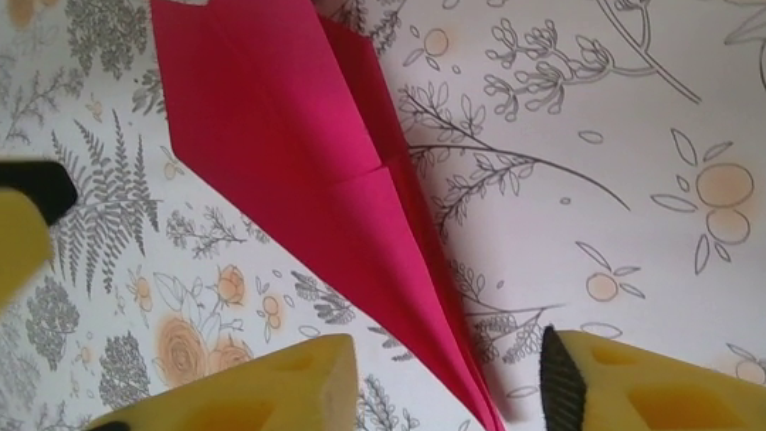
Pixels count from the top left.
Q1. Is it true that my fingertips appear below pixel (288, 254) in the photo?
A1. Yes.

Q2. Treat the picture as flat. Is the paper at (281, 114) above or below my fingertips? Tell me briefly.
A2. The paper at (281, 114) appears above the fingertips in the picture.

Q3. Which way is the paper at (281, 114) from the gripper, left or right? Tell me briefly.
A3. To grasp the paper at (281, 114), the jaws have to slide left.

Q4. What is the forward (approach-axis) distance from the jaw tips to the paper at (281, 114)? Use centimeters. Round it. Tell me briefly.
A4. The gripper's remaining advance to be level with the paper at (281, 114) is 12 cm.

